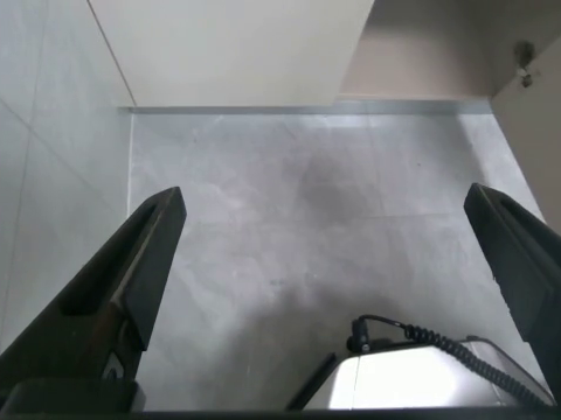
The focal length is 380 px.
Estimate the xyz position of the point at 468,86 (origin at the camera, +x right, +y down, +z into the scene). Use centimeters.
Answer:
(43.2, -28.4, 85.4)

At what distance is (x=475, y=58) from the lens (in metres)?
0.88

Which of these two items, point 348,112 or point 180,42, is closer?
point 180,42

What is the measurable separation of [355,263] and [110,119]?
0.57 meters

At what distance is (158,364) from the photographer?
0.74 metres

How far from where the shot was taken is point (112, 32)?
22.70 inches

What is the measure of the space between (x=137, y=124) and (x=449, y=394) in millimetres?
796

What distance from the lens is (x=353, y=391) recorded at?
51.7 cm

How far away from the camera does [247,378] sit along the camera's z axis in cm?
75.4

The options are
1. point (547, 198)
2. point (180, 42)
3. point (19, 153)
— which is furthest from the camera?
point (547, 198)

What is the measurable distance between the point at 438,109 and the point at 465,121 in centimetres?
10.6

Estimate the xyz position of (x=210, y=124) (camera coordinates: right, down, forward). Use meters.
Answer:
(-0.160, -0.199, 0.894)

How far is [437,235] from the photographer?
882 millimetres

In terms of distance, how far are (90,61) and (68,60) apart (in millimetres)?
81

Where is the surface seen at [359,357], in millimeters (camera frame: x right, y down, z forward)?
(112, 210, 531)

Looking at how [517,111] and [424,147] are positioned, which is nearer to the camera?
[517,111]

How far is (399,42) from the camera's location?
2.861 ft

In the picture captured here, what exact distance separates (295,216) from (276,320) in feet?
0.75

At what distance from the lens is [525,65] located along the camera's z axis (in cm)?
75.8

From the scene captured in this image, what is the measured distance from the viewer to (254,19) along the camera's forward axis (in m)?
0.58

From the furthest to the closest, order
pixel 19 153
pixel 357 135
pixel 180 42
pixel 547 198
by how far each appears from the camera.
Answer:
pixel 357 135 > pixel 547 198 > pixel 180 42 > pixel 19 153

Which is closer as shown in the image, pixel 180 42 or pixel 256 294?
pixel 180 42

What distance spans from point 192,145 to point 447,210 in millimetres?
620
